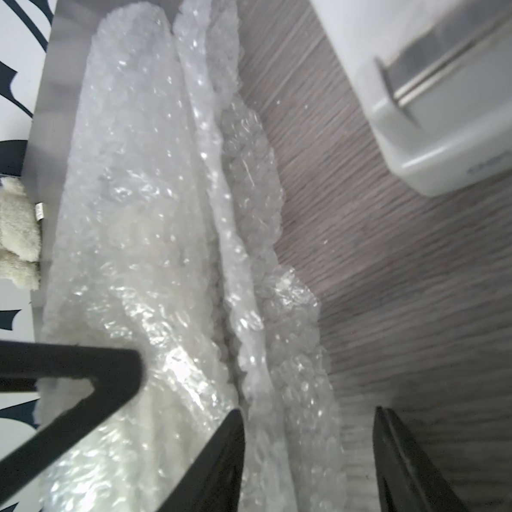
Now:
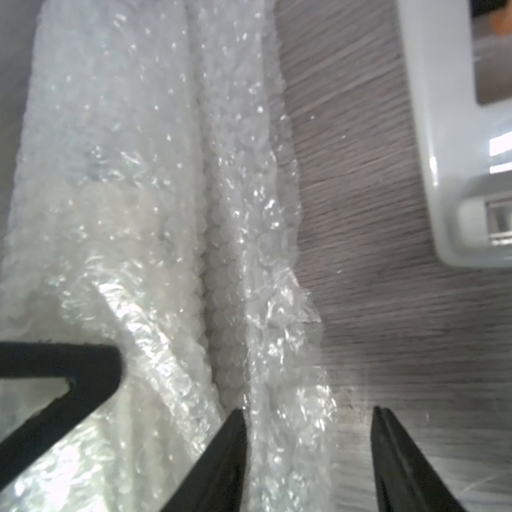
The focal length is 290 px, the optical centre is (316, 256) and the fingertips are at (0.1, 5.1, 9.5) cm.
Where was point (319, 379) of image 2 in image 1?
[320, 365]
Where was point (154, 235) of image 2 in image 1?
[160, 238]
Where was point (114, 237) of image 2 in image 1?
[124, 244]
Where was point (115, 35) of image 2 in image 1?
[118, 77]
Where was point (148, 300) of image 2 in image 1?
[158, 299]
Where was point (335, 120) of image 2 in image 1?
[296, 95]
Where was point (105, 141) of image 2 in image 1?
[114, 164]
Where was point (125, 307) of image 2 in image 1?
[138, 307]
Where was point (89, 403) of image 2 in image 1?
[110, 403]
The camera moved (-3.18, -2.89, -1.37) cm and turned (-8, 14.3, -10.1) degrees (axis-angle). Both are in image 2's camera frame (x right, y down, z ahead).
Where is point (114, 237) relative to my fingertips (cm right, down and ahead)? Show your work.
Same point in image 1: (124, 244)
Lens distortion: small
Without the rotation = (124, 244) rotated by (8, -14.3, 10.1) degrees = (-1, 144)
Parallax in x = -1 - 114 = -115 px
Pixels from centre = -1 - 316 = -317 px
Depth = (focal length * move right - pixels from centre * move ahead) / parallax = (290 * (-3.18) - (-317) * (-1.37)) / (-115) = (-922.2 - 434.29) / (-115) = -1356.49 / (-115) = 11.8 cm
Right of the camera = (x - centre x) * depth / focal length = (114 - 316) * 11.8 / 290 = -8.2 cm
Down from the camera = (y - centre y) * depth / focal length = (237 - 256) * 11.8 / 290 = -0.8 cm
From the fingertips = (right, down, depth) - fingertips = (-8.2, -0.8, 11.8) - (0.1, 5.1, 9.5) = (-8.3, -5.9, 2.3) cm
Between the fingers? no
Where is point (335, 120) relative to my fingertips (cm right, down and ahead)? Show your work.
Same point in image 1: (296, 95)
Lens distortion: small
Without the rotation = (296, 95) rotated by (8, -14.3, 10.1) degrees = (252, 21)
Parallax in y = 21 - 120 = -99 px
Pixels from centre = 21 - 256 = -235 px
Depth = (focal length * move down - pixels from centre * move ahead) / parallax = (290 * (-2.89) - (-235) * (-1.37)) / (-99) = (-838.1 - 321.95) / (-99) = -1160.05 / (-99) = 11.7 cm
Right of the camera ≈ 0.8 cm
Down from the camera ≈ -5.2 cm
From the fingertips = (right, down, depth) - fingertips = (0.8, -5.2, 11.7) - (0.1, 5.1, 9.5) = (0.7, -10.3, 2.2) cm
Between the fingers? no
